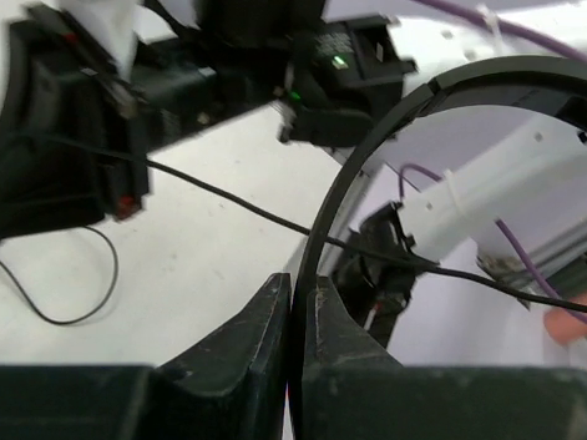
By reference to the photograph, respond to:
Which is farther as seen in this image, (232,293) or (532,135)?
(232,293)

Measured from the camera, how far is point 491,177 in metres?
0.443

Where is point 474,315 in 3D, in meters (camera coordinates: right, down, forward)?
(0.279, 0.148, 0.737)

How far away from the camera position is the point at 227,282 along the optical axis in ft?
1.778

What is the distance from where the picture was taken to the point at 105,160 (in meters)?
0.253

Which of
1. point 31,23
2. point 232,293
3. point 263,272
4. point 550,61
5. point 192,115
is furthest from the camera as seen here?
point 263,272

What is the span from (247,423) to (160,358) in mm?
423

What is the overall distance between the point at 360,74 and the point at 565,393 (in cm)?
28.6

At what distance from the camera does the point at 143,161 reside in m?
0.262

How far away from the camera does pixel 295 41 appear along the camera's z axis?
0.910 ft

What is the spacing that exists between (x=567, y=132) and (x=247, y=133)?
16.73 inches

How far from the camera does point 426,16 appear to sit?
26.36 inches

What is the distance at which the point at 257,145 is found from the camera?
696mm

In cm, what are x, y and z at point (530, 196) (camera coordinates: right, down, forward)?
(21.9, -2.2, 44.1)

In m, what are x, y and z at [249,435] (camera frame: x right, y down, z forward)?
(-0.006, 0.029, 0.065)

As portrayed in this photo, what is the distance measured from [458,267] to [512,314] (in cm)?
12.9

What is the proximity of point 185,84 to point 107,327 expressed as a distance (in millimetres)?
273

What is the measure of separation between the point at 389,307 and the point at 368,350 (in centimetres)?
53.8

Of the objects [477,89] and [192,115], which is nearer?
[477,89]

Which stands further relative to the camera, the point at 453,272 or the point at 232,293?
the point at 453,272

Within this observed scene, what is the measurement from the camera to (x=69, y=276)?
45.6cm

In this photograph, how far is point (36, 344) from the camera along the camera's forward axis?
410 mm

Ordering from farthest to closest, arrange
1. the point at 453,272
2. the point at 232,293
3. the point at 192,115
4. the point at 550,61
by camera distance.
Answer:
the point at 453,272 → the point at 232,293 → the point at 192,115 → the point at 550,61
